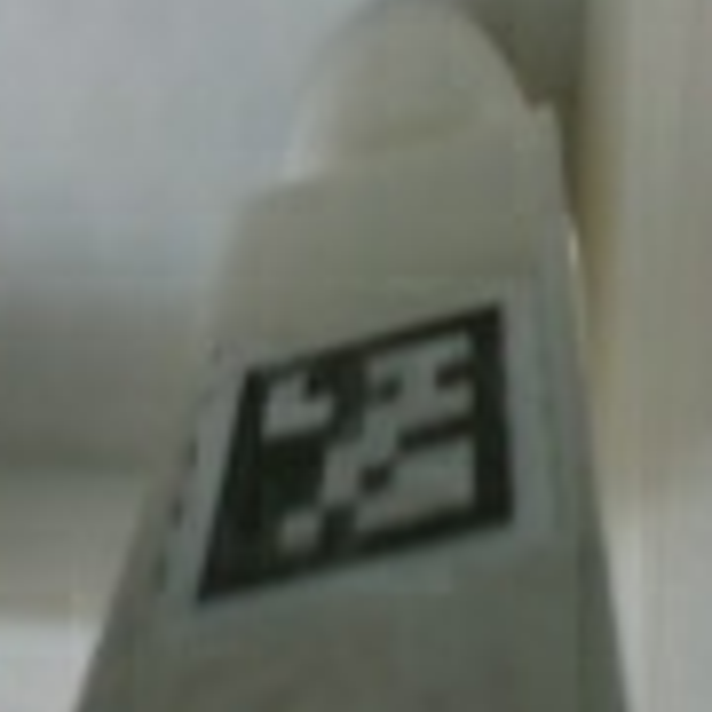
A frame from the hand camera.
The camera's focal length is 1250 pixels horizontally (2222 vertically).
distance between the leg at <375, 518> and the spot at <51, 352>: 8.0 centimeters.
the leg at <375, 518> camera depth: 8.2 centimeters.
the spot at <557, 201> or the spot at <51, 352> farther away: The spot at <51, 352>.
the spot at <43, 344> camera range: 15.2 centimeters.
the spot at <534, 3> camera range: 14.5 centimeters.
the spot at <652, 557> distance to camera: 13.1 centimeters.
